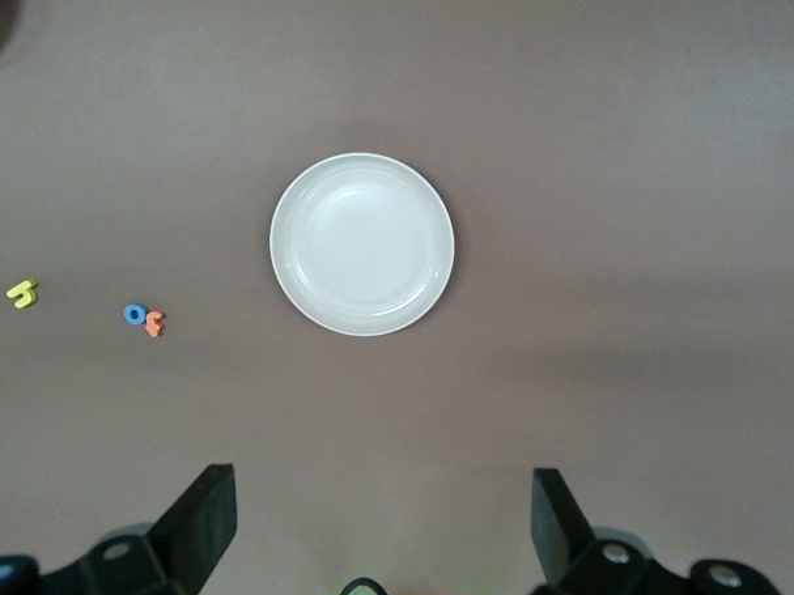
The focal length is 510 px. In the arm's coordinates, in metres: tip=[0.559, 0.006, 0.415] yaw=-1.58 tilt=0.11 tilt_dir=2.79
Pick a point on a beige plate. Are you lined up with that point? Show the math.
Beige plate: at (362, 243)
Going straight down, the gripper lands at: (422, 266)
Offset right in the image ≈ -0.065 m
Offset up in the image ≈ 0.026 m
Image right, in the arm's axes = (cos(yaw), sin(yaw)) = (cos(-1.58), sin(-1.58)) = (-0.009, -1.000)
Image up, in the arm's axes = (-sin(yaw), cos(yaw)) = (1.000, -0.009)
Move = offset right · image right + offset up · image up = -0.065 · (-0.009, -1.000) + 0.026 · (1.000, -0.009) = (0.027, 0.065) m
New position = tip + move = (0.559, 0.006) + (0.027, 0.065) = (0.586, 0.071) m
Distance to move = √(0.027² + 0.065²) = 0.070 m
Lined up (within 0.02 m)? 0.070 ≥ 0.02, so no
